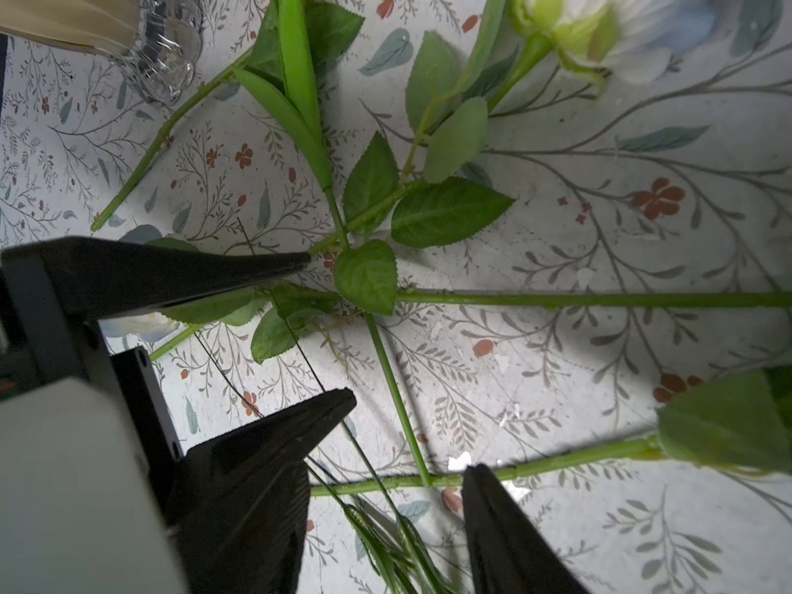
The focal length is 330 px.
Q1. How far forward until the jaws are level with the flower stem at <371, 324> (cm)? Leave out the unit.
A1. 10.2

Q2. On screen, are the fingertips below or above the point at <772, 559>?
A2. Above.

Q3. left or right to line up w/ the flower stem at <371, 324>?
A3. left

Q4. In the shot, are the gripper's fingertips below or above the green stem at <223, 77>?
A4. Below.

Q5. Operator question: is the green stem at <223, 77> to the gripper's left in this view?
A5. Yes.

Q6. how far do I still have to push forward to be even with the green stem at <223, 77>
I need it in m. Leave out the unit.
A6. 0.211

